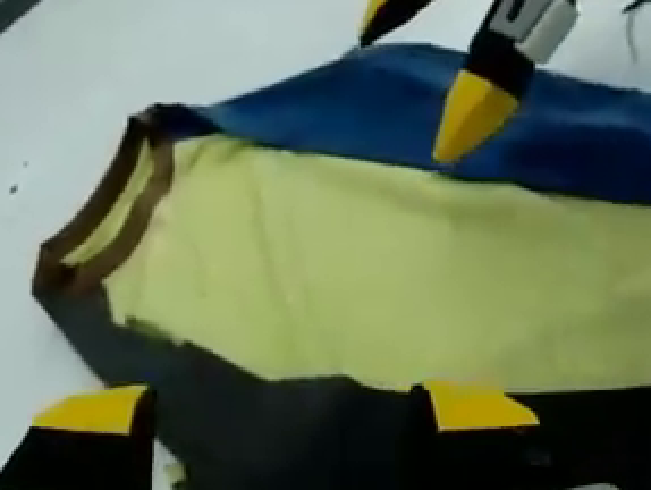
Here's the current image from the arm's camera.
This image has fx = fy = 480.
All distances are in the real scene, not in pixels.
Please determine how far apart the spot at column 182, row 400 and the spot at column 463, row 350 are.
4.8 inches
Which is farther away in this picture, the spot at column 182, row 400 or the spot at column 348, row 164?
The spot at column 348, row 164
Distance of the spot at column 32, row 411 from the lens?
9.3 inches
